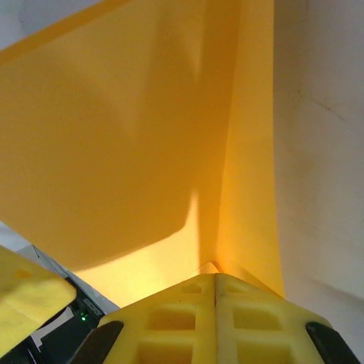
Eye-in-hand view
Input: Side offset from my fingertips to the paper at <121, 136>? Answer in m. A rough figure will do. Number only. Count left as positive.
Output: 0.03
Input: Which way in the onboard image, up or down, gets the tool pointing at the paper at <121, 136>?
Output: up
Input: How much distance separates the camera from the paper at <121, 136>? Answer in m. A rough figure will do. Number only.
Output: 0.08
